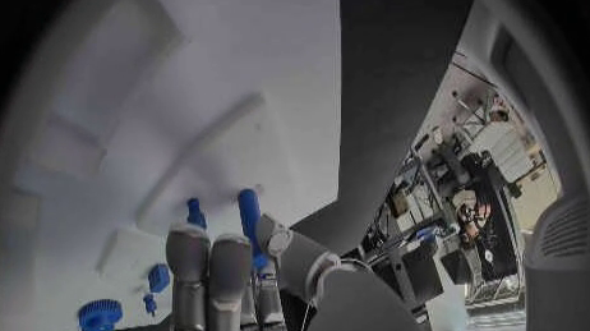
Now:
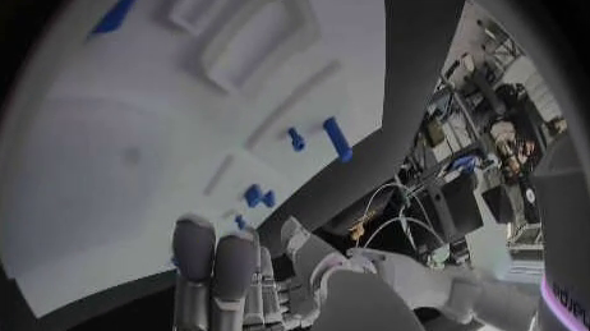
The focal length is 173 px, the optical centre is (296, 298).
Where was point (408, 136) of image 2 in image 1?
[372, 207]
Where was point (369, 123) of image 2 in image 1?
[318, 196]
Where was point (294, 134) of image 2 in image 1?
[194, 207]
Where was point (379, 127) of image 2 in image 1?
[335, 199]
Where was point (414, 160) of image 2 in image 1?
[378, 229]
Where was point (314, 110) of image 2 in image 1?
[223, 173]
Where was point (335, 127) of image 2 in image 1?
[256, 198]
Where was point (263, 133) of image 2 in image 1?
[149, 206]
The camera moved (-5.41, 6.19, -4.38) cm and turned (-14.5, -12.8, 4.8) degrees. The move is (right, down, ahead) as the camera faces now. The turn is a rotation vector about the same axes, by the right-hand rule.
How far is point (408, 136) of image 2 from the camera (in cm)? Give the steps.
Match in image 1: (372, 207)
Lens distortion: too large to triangulate
Depth by eye ≈ 27.0 cm
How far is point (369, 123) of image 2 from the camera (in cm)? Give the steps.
Match in image 1: (318, 196)
Lens distortion: too large to triangulate
Depth by eye ≈ 19.5 cm
